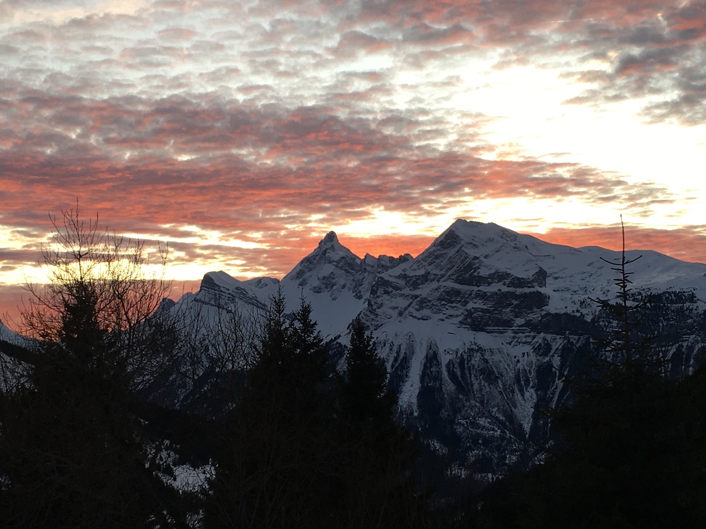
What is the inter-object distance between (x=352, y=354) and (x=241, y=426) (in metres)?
11.7

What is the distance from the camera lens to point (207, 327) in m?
36.5

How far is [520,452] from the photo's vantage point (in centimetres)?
3291

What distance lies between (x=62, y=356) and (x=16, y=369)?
39.7 feet

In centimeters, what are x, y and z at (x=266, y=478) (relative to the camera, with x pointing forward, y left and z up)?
(1883, 227, -565)

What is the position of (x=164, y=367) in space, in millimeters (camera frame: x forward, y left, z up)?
(26531, 7000, -3853)

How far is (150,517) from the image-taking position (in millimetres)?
23906

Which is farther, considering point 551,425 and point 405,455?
point 405,455

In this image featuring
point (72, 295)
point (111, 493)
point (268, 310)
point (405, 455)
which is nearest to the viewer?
point (111, 493)

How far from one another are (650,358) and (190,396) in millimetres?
16420

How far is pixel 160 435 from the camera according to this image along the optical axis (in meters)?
24.6

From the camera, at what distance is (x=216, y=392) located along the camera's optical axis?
2734 cm

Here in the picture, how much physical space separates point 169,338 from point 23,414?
6.70 metres

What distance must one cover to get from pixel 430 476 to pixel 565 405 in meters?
49.7

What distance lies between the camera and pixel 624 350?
21.8 meters

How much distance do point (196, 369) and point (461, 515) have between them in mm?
13122

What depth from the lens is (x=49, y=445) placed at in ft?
82.4

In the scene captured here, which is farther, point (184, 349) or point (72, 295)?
point (184, 349)

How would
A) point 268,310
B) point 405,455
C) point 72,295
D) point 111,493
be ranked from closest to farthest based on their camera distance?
point 111,493, point 72,295, point 405,455, point 268,310

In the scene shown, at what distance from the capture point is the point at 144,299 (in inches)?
1071

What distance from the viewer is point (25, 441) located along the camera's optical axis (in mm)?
24766

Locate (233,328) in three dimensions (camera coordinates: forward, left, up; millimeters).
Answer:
(40656, 6835, -3642)
